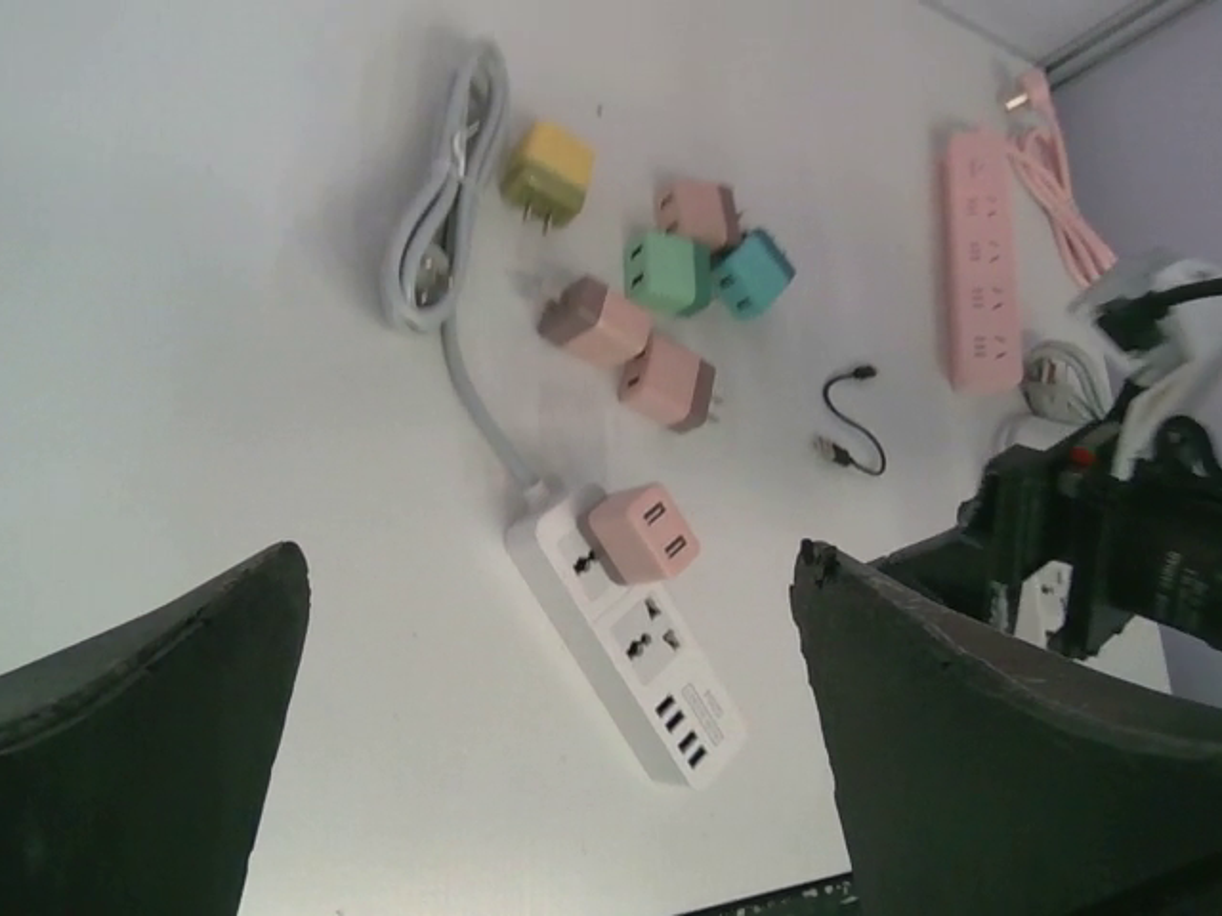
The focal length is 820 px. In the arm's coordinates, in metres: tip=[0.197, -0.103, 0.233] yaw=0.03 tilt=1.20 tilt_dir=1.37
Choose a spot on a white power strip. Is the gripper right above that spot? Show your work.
White power strip: pixel (617, 621)
Spot straight below the gripper: (274, 623)
Error right in the picture: about 0.154 m
Error up in the picture: about 0.004 m
Picture right, in the arm's axes = (cos(yaw), sin(yaw)) = (cos(0.03), sin(0.03)) = (1.000, 0.030)
Picture up, in the arm's axes = (-sin(yaw), cos(yaw)) = (-0.030, 1.000)
Move = error right * picture right + error up * picture up = 0.154 * (1.000, 0.030) + 0.004 * (-0.030, 1.000) = (0.154, 0.009) m
Target = tip + move = (0.197, -0.103) + (0.154, 0.009) = (0.351, -0.094) m
Distance to move = sqrt(0.154^2 + 0.009^2) = 0.154 m
Lined up (within 0.02 m)? 0.154 >= 0.02, so no
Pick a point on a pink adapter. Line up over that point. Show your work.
Pink adapter: pixel (634, 525)
Spot straight below the gripper: (274, 623)
Error right in the picture: about 0.134 m
Error up in the picture: about 0.043 m
Picture right, in the arm's axes = (cos(yaw), sin(yaw)) = (cos(0.03), sin(0.03)) = (1.000, 0.030)
Picture up, in the arm's axes = (-sin(yaw), cos(yaw)) = (-0.030, 1.000)
Move = error right * picture right + error up * picture up = 0.134 * (1.000, 0.030) + 0.043 * (-0.030, 1.000) = (0.133, 0.047) m
Target = tip + move = (0.197, -0.103) + (0.133, 0.047) = (0.330, -0.056) m
Distance to move = sqrt(0.133^2 + 0.047^2) = 0.141 m
Lined up already (within 0.02 m)? 0.141 >= 0.02, so no
